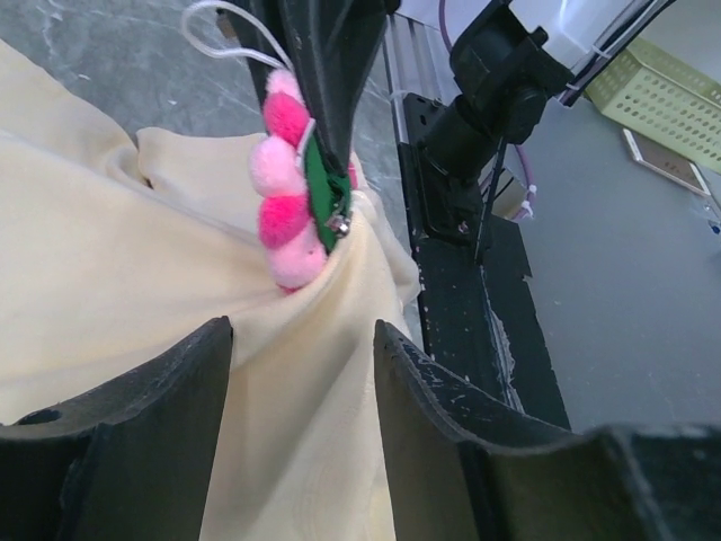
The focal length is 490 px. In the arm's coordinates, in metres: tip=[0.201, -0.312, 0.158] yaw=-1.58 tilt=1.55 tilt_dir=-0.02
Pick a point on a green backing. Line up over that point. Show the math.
Green backing: pixel (325, 203)
Going straight down, the gripper lands at: (293, 342)
Error right in the image ~ -0.004 m
Error up in the image ~ 0.025 m
Image right, in the arm's axes = (cos(yaw), sin(yaw)) = (cos(-1.58), sin(-1.58)) = (-0.009, -1.000)
Image up, in the arm's axes = (-sin(yaw), cos(yaw)) = (1.000, -0.009)
Move = error right * image right + error up * image up = -0.004 * (-0.009, -1.000) + 0.025 * (1.000, -0.009) = (0.025, 0.004) m
Goal = tip + move = (0.201, -0.312) + (0.025, 0.004) = (0.226, -0.308) m
Distance to move = sqrt(0.025**2 + 0.004**2) = 0.025 m
Lined up to begin with (within 0.02 m)? 0.025 >= 0.02, so no
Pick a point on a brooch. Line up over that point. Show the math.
Brooch: pixel (288, 186)
Going straight down, the gripper lands at: (293, 342)
Error right in the image ~ -0.017 m
Error up in the image ~ 0.020 m
Image right, in the arm's axes = (cos(yaw), sin(yaw)) = (cos(-1.58), sin(-1.58)) = (-0.009, -1.000)
Image up, in the arm's axes = (-sin(yaw), cos(yaw)) = (1.000, -0.009)
Move = error right * image right + error up * image up = -0.017 * (-0.009, -1.000) + 0.020 * (1.000, -0.009) = (0.020, 0.017) m
Goal = tip + move = (0.201, -0.312) + (0.020, 0.017) = (0.221, -0.295) m
Distance to move = sqrt(0.020**2 + 0.017**2) = 0.026 m
Lined up to begin with (within 0.02 m)? 0.026 >= 0.02, so no
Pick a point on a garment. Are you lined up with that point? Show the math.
Garment: pixel (14, 259)
Going straight down, the gripper lands at: (293, 342)
Error right in the image ~ -0.129 m
Error up in the image ~ 0.093 m
Image right, in the arm's axes = (cos(yaw), sin(yaw)) = (cos(-1.58), sin(-1.58)) = (-0.009, -1.000)
Image up, in the arm's axes = (-sin(yaw), cos(yaw)) = (1.000, -0.009)
Move = error right * image right + error up * image up = -0.129 * (-0.009, -1.000) + 0.093 * (1.000, -0.009) = (0.094, 0.128) m
Goal = tip + move = (0.201, -0.312) + (0.094, 0.128) = (0.295, -0.184) m
Distance to move = sqrt(0.094**2 + 0.128**2) = 0.159 m
Lined up (within 0.02 m)? 0.159 >= 0.02, so no
